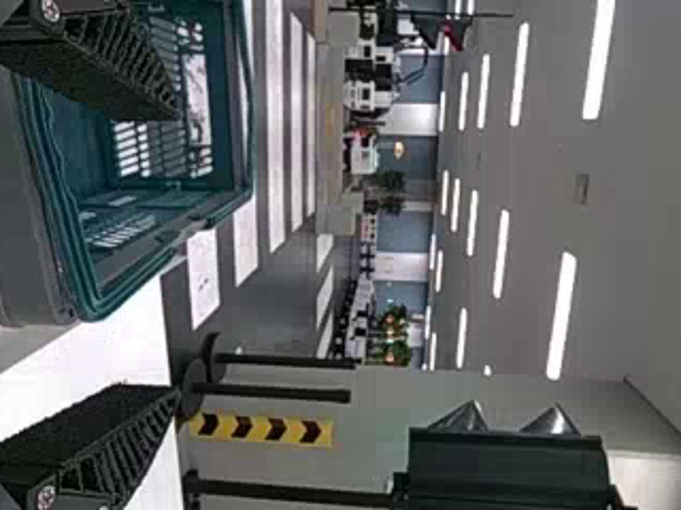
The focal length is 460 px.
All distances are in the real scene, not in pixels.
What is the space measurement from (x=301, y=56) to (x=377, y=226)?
285.77 inches

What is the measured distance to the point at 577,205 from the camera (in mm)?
3941

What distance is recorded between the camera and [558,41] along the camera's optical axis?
15.175ft

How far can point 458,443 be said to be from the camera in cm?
171.0

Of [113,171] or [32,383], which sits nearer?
[32,383]

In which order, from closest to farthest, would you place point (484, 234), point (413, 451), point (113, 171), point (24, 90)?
point (24, 90) → point (113, 171) → point (413, 451) → point (484, 234)

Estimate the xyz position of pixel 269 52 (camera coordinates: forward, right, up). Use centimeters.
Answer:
(384.0, -59.2, 169.6)

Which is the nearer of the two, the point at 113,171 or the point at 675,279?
the point at 113,171

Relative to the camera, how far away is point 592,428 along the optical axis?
8.226ft

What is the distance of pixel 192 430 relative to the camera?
2537mm

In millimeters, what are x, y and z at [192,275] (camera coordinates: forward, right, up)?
(2532, -804, -110)

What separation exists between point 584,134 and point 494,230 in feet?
10.193

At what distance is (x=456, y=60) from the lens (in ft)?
34.151

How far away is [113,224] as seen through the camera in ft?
1.219

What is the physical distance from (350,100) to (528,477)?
7.965 metres

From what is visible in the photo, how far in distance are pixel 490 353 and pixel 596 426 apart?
14.378ft

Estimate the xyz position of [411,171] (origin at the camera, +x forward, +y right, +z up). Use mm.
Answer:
(11682, 1813, 2137)

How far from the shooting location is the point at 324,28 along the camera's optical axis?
19.354 feet

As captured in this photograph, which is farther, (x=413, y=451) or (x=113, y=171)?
(x=413, y=451)

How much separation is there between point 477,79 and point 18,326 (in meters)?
9.402

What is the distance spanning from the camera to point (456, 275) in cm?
1002.0

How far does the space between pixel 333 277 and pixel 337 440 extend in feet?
21.202

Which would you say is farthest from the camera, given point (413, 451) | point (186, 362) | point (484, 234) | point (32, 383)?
point (484, 234)
